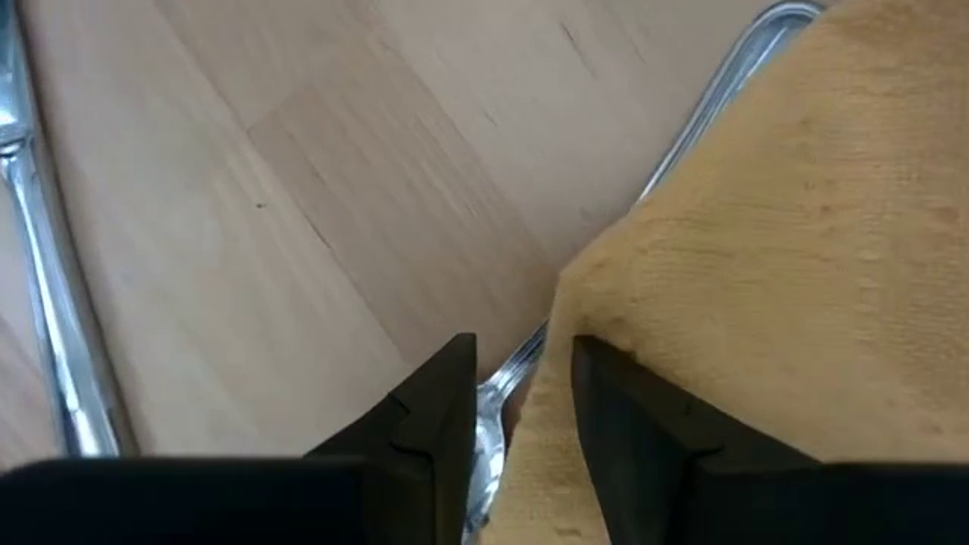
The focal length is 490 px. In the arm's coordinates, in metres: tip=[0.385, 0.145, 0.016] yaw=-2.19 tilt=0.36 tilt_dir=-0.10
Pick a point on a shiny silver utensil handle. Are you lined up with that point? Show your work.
Shiny silver utensil handle: pixel (88, 414)
Going straight down, the gripper lands at: (534, 342)
Error right in the image ~ -0.124 m
Error up in the image ~ -0.024 m
Image right, in the arm's axes = (cos(yaw), sin(yaw)) = (cos(-2.19), sin(-2.19)) = (-0.580, -0.814)
Image up, in the arm's axes = (-sin(yaw), cos(yaw)) = (0.814, -0.580)
Move = error right * image right + error up * image up = -0.124 * (-0.580, -0.814) + (-0.024) * (0.814, -0.580) = (0.052, 0.115) m
Goal = tip + move = (0.385, 0.145) + (0.052, 0.115) = (0.437, 0.260) m
Distance to move = sqrt(0.052**2 + 0.115**2) = 0.126 m
Lined up (within 0.02 m)? 0.126 >= 0.02, so no
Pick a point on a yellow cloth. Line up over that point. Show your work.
Yellow cloth: pixel (775, 282)
Going straight down, the gripper lands at: (534, 342)
Error right in the image ~ 0.051 m
Error up in the image ~ 0.017 m
Image right, in the arm's axes = (cos(yaw), sin(yaw)) = (cos(-2.19), sin(-2.19)) = (-0.580, -0.814)
Image up, in the arm's axes = (-sin(yaw), cos(yaw)) = (0.814, -0.580)
Move = error right * image right + error up * image up = 0.051 * (-0.580, -0.814) + 0.017 * (0.814, -0.580) = (-0.016, -0.051) m
Goal = tip + move = (0.385, 0.145) + (-0.016, -0.051) = (0.369, 0.094) m
Distance to move = sqrt((-0.016)**2 + (-0.051)**2) = 0.053 m
Lined up before the move (within 0.02 m)? 0.053 >= 0.02, so no
